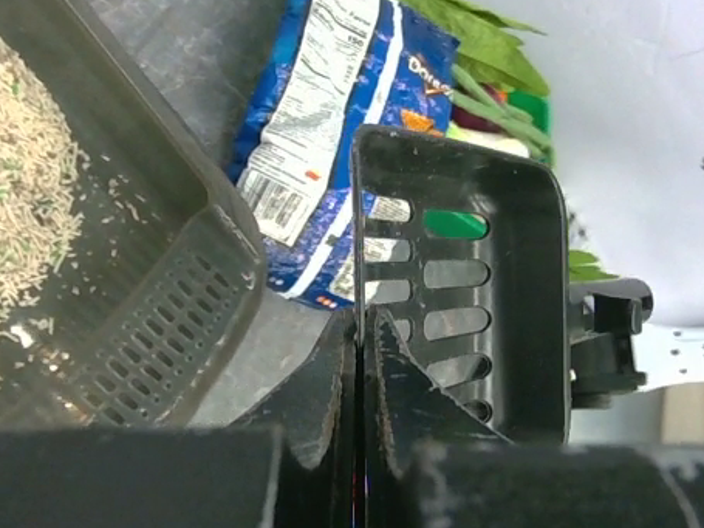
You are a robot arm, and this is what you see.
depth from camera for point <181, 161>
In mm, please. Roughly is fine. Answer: Around 375 millimeters.
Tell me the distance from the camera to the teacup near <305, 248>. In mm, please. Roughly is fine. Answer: I can't see the teacup here.
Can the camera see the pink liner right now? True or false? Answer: False.
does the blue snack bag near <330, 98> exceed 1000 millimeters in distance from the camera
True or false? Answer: False.
